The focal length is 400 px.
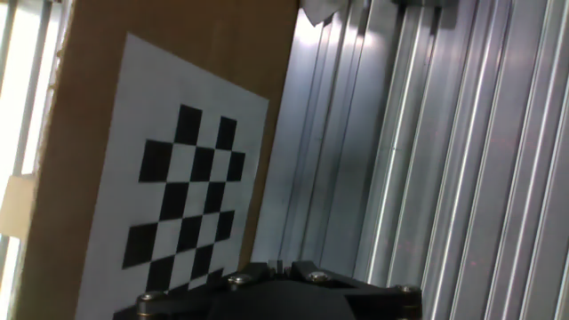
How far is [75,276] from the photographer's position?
0.233m

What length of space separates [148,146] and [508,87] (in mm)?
397

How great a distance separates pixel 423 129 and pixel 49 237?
1.247 feet

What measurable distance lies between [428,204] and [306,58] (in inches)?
8.53

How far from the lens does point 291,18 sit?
0.449 metres

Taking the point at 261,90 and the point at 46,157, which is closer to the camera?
the point at 46,157

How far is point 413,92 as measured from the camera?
0.458 meters

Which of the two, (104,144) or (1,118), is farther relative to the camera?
(1,118)

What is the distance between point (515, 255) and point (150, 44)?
0.440 meters

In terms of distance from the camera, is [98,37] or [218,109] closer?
[98,37]

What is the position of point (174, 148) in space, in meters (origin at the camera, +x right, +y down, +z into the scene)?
(-0.083, -0.006, 0.298)

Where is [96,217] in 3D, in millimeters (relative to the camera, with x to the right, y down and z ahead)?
(-113, 36, 240)

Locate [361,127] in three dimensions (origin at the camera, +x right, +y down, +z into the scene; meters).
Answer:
(0.085, -0.033, 0.459)

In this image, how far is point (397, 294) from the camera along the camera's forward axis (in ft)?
0.398

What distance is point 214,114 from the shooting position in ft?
1.115

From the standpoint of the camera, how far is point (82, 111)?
8.54 inches

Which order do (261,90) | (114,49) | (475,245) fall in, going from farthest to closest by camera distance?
(475,245), (261,90), (114,49)

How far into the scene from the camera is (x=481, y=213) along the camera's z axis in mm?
458

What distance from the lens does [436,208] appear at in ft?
1.505

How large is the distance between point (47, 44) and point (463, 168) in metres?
0.494

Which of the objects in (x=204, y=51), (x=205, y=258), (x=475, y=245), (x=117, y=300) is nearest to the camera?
(x=117, y=300)

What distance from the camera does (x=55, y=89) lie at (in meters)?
0.201

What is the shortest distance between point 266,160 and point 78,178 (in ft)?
0.815
